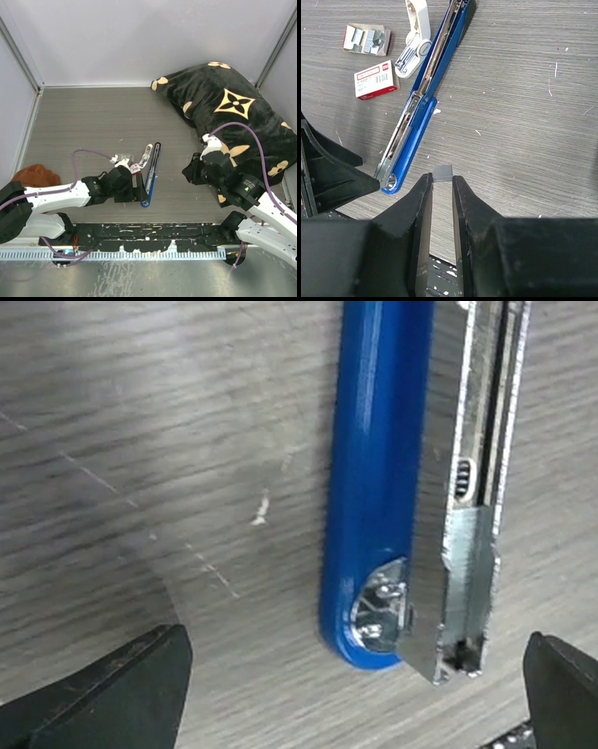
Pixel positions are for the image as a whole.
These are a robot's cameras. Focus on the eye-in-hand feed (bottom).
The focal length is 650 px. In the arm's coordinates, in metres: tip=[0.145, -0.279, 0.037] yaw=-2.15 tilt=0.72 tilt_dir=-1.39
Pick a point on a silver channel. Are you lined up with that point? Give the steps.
Silver channel: pixel (488, 482)
Where the gripper would land if it went straight down: (303, 599)
Gap right in the picture ≈ 0.029 m
Gap up in the picture ≈ 0.036 m
Picture right, in the arm's axes = (cos(yaw), sin(yaw)) = (cos(-2.15), sin(-2.15)) = (-0.547, -0.837)
Picture up, in the arm's axes = (-sin(yaw), cos(yaw)) = (0.837, -0.547)
Move = gap right × picture right + gap up × picture up = 0.029 × (-0.547, -0.837) + 0.036 × (0.837, -0.547) = (0.014, -0.044) m
Target = tip + move = (0.145, -0.279) + (0.014, -0.044) = (0.159, -0.323) m
Distance to move = √(0.014² + (-0.044)²) = 0.046 m
Lined up (within 0.02 m)? 0.046 ≥ 0.02, so no
